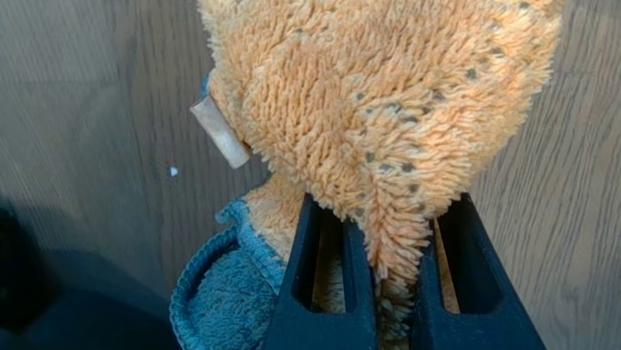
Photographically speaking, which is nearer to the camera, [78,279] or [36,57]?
[36,57]

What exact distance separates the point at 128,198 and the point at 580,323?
44.6 cm

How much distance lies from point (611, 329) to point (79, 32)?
552 mm

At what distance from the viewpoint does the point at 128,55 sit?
1.371 ft

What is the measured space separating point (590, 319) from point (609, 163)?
0.171m

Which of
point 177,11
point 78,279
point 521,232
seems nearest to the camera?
point 177,11

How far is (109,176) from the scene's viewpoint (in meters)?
0.471

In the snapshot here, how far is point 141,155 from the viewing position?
45.8cm

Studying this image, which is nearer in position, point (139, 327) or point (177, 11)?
point (177, 11)

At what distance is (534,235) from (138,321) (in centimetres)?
38.0

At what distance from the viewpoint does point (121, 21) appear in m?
0.406

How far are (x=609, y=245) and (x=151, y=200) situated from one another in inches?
16.32

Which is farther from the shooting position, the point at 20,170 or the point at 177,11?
the point at 20,170

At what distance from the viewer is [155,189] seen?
47.3 cm

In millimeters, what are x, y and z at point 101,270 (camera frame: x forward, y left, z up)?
(521, 201, -92)

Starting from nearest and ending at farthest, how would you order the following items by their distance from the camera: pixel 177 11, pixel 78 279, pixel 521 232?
pixel 177 11, pixel 521 232, pixel 78 279

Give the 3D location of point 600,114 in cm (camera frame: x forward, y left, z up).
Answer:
(41.0, -23.2, 4.8)

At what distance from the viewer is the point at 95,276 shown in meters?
0.525

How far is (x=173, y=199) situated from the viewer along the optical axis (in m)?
0.477

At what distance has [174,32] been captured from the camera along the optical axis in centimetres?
40.6

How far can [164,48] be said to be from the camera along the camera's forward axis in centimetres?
41.3

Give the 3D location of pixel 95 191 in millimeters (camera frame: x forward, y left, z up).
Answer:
(479, 190, -14)

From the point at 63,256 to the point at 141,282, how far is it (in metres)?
0.077
